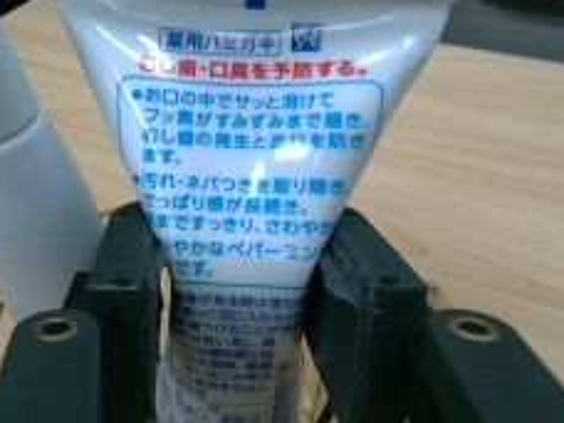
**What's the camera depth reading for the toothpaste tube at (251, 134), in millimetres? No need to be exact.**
82

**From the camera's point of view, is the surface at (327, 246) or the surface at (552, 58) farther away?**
surface at (552, 58)

